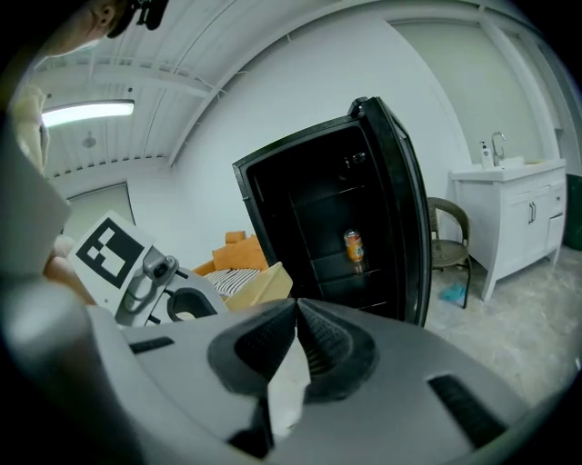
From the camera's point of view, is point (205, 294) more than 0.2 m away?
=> nope
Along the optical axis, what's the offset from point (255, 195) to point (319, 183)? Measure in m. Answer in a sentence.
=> The extra depth of point (319, 183) over point (255, 195) is 0.223 m.
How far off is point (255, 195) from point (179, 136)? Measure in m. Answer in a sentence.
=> The 3D distance between point (179, 136) and point (255, 195) comes to 2.891 m.
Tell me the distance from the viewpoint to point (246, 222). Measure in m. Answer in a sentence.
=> From the viewpoint of this photo, point (246, 222) is 1.703 m away.
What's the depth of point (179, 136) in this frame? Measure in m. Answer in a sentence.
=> The z-distance from the camera to point (179, 136) is 1.746 m.
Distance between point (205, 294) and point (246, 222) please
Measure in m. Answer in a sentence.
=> Measured in 3D, the distance from point (205, 294) to point (246, 222) is 1.650 m.
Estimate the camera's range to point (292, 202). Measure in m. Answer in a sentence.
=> The z-distance from the camera to point (292, 202) is 0.653 m.
